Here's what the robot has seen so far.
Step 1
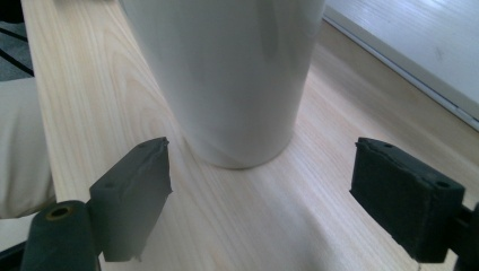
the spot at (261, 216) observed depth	14.2cm
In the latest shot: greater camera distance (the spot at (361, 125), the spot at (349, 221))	the spot at (361, 125)
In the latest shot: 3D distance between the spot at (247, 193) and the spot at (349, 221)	6.0cm
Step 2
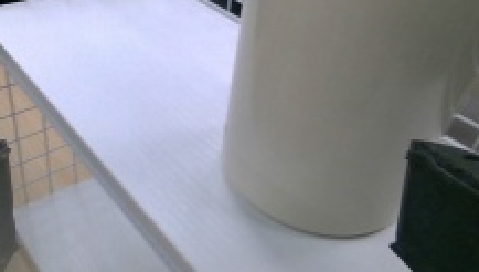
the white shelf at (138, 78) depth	25.0cm
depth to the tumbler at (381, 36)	13.4cm
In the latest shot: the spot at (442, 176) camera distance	8.8cm
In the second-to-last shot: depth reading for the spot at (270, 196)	14.8cm
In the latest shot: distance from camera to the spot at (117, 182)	18.7cm
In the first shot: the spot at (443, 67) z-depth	17.1cm
